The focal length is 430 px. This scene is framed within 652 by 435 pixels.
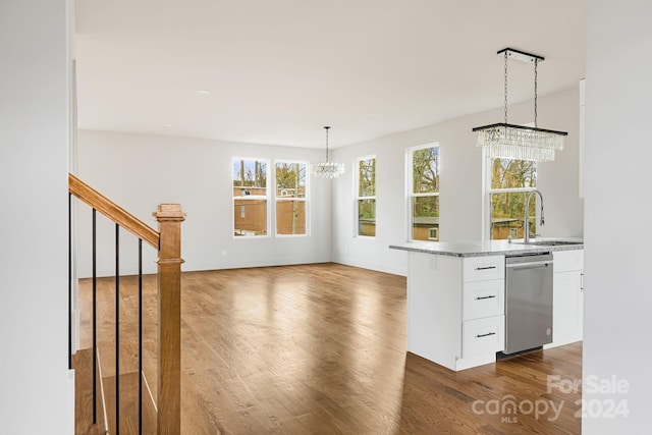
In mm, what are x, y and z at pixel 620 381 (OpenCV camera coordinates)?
(936, 521, 1362)

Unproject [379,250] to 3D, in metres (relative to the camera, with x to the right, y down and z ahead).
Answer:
(1.06, 0.64, 8.48)

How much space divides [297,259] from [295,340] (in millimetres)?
5639

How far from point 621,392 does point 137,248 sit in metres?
7.73

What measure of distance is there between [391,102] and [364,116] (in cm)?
89

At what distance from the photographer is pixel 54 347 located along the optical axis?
1451 millimetres

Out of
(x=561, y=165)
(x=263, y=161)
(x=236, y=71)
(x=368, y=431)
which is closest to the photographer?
(x=368, y=431)

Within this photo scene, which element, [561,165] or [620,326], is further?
[561,165]

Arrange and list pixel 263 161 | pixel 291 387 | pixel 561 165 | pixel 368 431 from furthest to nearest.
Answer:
pixel 263 161, pixel 561 165, pixel 291 387, pixel 368 431

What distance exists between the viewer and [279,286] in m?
6.76

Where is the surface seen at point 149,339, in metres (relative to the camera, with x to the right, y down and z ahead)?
(-1.66, 1.15, 4.04)

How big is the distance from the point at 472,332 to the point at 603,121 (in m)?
2.22

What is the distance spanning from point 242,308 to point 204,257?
3.53 m

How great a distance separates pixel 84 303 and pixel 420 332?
15.2ft

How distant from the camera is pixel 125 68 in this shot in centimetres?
435

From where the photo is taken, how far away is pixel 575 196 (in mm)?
5020

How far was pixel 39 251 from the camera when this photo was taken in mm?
1435

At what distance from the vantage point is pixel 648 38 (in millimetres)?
1286

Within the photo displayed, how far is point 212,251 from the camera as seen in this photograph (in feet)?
28.2

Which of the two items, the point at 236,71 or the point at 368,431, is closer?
the point at 368,431

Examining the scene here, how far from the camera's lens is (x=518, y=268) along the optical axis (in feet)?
11.5

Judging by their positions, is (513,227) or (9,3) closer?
(9,3)

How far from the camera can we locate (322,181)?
32.2ft
